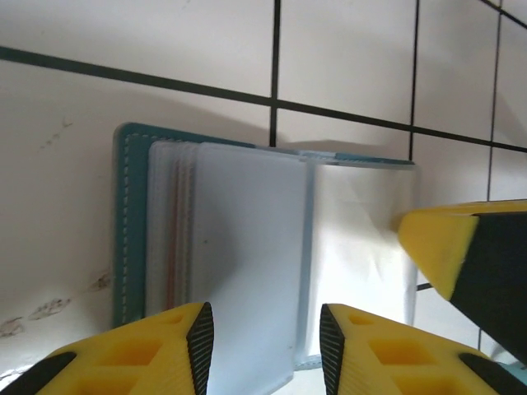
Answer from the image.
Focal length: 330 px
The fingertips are 4.6 cm off the floor.
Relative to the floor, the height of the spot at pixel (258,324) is 2.2 cm.
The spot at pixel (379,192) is 1.8 cm above the floor.
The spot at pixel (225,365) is 2.4 cm above the floor.
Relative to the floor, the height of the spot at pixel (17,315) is 0.0 cm.
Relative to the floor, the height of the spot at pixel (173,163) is 2.4 cm.
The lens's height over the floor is 12.3 cm.
